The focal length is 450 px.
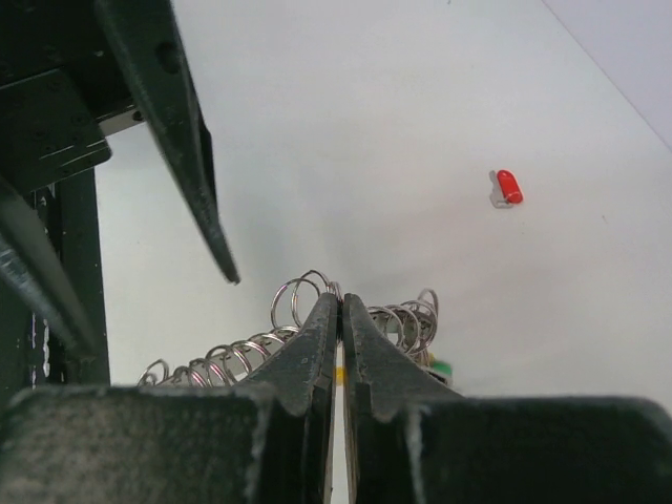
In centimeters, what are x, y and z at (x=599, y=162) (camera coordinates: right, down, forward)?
(32.8, -11.2, 55.2)

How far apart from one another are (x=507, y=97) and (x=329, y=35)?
9.92 inches

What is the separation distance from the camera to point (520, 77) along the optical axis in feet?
2.03

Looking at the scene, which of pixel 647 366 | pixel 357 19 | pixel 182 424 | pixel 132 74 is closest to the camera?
pixel 182 424

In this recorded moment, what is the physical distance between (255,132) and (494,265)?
0.29 meters

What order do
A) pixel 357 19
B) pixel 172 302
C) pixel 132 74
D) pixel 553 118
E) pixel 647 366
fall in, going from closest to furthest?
pixel 132 74, pixel 172 302, pixel 647 366, pixel 553 118, pixel 357 19

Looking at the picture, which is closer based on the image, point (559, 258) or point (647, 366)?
point (647, 366)

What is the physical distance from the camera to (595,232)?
49.0 centimetres

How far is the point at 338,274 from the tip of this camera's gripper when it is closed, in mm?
266

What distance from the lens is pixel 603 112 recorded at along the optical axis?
60.4cm

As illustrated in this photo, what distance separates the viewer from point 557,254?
46.6 cm

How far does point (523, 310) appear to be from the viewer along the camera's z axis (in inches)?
16.75

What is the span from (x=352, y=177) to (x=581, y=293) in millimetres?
260

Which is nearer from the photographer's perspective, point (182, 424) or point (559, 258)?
point (182, 424)

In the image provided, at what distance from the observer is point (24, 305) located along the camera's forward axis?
358 mm

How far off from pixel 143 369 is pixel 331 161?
27.4 cm

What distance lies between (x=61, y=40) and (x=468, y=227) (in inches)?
15.52

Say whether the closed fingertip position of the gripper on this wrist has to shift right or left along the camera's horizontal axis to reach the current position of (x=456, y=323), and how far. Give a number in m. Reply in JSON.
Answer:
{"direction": "right", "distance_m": 0.108}

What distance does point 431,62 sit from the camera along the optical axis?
1.989ft

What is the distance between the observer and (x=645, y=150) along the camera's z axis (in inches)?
22.68

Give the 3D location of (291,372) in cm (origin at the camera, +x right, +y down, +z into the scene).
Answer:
(-0.8, 2.3, 8.6)

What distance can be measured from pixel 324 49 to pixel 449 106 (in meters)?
0.18

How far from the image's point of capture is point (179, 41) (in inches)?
5.72

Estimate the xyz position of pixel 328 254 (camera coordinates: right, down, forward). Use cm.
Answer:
(-0.7, 0.2, 42.5)

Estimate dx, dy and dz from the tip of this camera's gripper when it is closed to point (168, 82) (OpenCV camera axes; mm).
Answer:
(-55, -71, -5)

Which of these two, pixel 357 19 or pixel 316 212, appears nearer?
pixel 316 212

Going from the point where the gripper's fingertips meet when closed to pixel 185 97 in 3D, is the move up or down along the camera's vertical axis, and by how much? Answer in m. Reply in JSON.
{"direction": "up", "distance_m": 0.068}
